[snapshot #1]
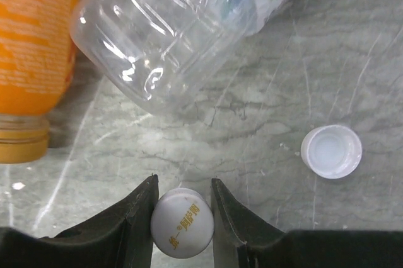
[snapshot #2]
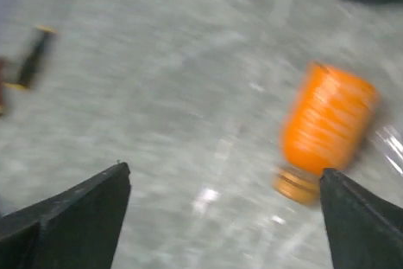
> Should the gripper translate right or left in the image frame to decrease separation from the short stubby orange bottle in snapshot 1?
left
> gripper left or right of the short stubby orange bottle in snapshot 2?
left
